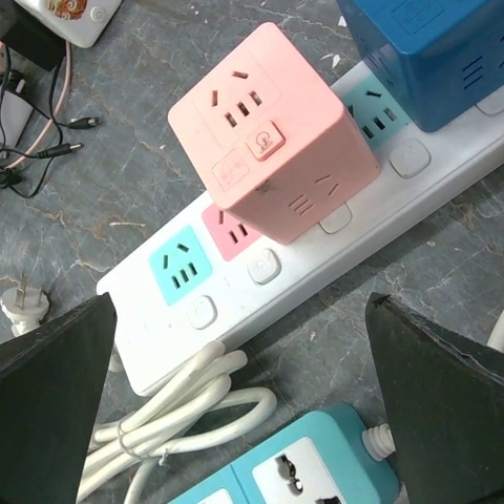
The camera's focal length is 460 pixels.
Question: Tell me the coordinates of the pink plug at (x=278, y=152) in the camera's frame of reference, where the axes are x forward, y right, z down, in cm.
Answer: 16.3, 1.2, -3.6

